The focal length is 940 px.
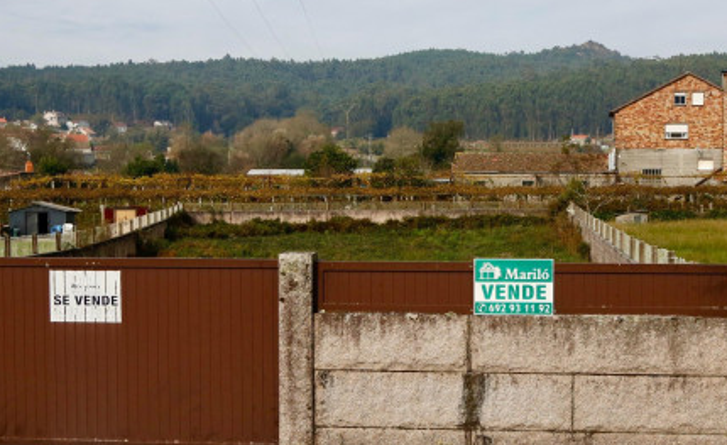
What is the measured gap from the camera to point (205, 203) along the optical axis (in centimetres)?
6691

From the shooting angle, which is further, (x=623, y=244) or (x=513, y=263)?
(x=623, y=244)

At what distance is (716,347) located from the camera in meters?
9.08

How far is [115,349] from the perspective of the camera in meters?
10.4

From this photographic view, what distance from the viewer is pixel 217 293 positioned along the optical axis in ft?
33.2

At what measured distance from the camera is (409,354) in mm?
9497

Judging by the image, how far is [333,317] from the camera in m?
9.61

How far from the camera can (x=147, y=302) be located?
33.8ft

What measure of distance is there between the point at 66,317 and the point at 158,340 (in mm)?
1029

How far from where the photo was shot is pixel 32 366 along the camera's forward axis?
10.6 meters

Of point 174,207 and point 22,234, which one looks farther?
point 174,207

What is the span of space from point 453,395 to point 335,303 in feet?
4.97

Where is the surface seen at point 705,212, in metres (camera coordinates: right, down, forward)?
(21.53, -0.62, 57.36)

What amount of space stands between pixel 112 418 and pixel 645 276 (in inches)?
227

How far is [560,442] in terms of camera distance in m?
9.29

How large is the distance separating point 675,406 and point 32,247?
2284 centimetres

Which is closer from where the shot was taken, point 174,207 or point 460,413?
point 460,413

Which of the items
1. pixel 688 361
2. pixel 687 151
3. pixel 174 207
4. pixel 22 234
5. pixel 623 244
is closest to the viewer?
pixel 688 361

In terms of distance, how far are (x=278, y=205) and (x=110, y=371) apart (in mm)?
55049

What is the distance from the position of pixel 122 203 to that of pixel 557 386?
63.8 meters

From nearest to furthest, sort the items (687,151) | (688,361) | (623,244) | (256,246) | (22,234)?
(688,361) < (623,244) < (22,234) < (256,246) < (687,151)

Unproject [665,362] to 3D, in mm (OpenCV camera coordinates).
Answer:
(3010, 1408, 9168)

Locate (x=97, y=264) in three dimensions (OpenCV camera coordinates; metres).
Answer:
(-2.79, 0.44, 10.34)
